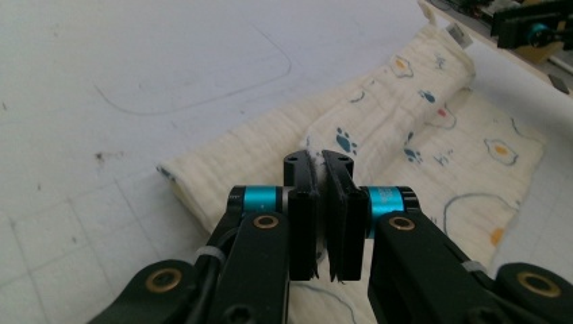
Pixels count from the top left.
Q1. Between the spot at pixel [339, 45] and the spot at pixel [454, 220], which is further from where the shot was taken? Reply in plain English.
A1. Between the spot at pixel [454, 220] and the spot at pixel [339, 45], the one lying at greater depth is the spot at pixel [339, 45].

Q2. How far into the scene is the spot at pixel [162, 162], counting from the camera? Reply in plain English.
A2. The z-distance from the camera to the spot at pixel [162, 162] is 15.4 cm.

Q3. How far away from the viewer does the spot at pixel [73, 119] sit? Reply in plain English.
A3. The estimated depth of the spot at pixel [73, 119] from the camera is 15.7 cm.

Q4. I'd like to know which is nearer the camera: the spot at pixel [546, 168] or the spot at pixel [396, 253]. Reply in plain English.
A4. Of the spot at pixel [546, 168] and the spot at pixel [396, 253], the shallower in depth is the spot at pixel [396, 253].

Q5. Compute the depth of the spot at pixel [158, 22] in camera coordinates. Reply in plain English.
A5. In camera coordinates, the spot at pixel [158, 22] has a depth of 23.5 cm.

